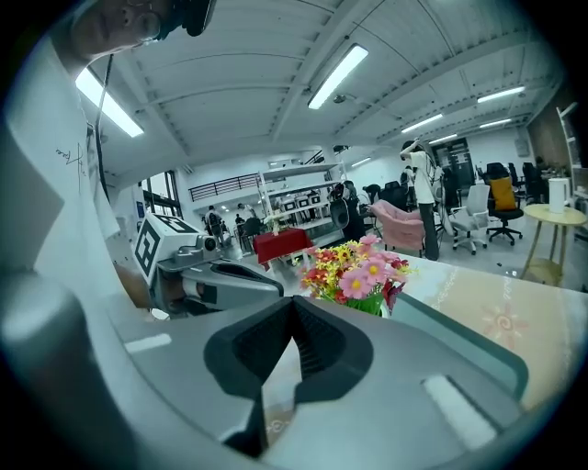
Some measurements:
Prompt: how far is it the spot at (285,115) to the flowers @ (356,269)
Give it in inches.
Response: about 111.3 inches

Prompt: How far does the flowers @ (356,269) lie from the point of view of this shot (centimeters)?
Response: about 14.2 centimeters

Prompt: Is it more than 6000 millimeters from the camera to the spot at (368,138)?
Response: nope

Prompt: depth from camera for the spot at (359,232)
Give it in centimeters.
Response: about 219.3 centimeters

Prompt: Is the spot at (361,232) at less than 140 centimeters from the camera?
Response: nope

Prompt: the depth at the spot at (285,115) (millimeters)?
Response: about 2047 millimeters

